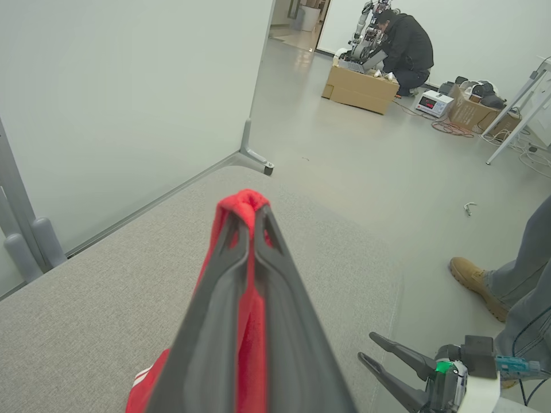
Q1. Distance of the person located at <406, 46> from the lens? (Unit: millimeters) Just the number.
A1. 2934

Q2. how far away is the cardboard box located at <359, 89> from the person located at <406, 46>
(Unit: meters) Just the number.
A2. 1.029

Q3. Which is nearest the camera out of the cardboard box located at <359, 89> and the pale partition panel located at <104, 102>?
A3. pale partition panel

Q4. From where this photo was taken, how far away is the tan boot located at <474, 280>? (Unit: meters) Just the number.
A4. 1.026

